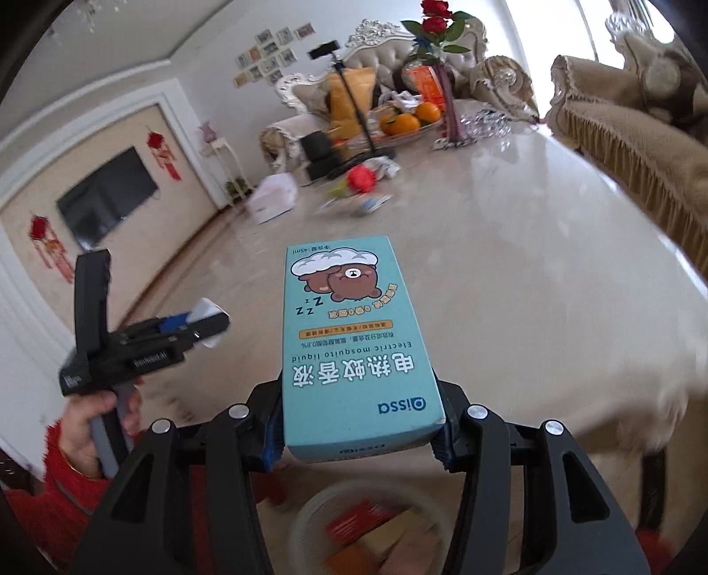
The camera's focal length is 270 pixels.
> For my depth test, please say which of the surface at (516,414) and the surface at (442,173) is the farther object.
the surface at (442,173)
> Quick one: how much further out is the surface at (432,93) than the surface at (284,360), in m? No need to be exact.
0.51 m
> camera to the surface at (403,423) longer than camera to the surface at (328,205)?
no
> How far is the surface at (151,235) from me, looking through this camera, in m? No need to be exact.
2.43 m
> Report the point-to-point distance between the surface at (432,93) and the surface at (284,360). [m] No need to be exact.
0.81 m
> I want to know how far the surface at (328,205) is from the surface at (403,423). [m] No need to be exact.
0.42 m
